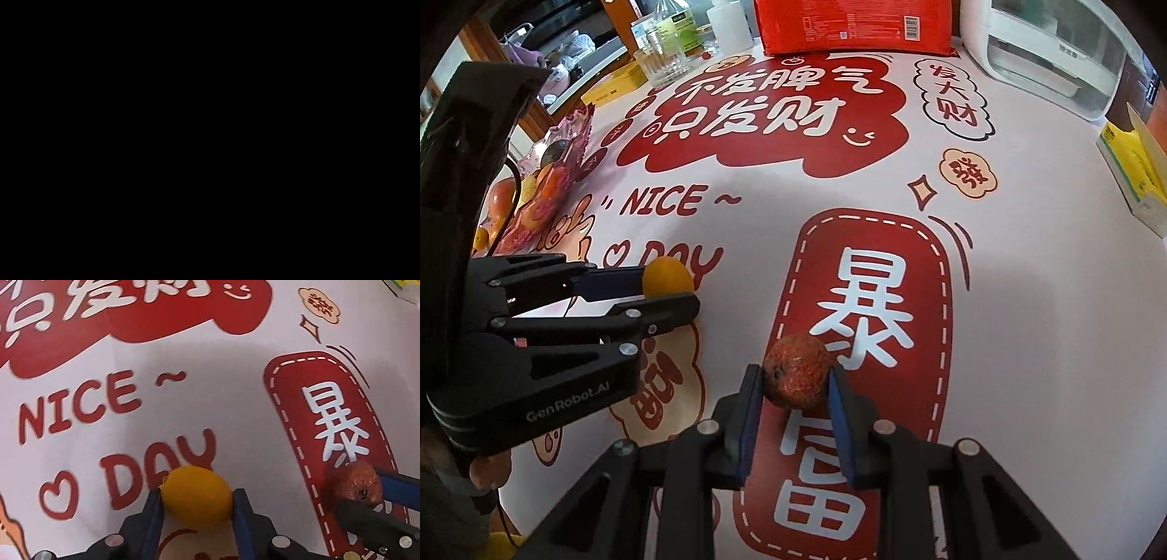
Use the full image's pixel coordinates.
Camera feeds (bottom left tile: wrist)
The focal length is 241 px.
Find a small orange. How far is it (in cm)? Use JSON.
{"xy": [197, 496], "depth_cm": 10.6}
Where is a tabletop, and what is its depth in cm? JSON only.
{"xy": [155, 358], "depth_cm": 16.1}
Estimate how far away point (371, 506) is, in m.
0.10
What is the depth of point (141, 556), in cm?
7.4
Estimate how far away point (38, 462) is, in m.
0.13
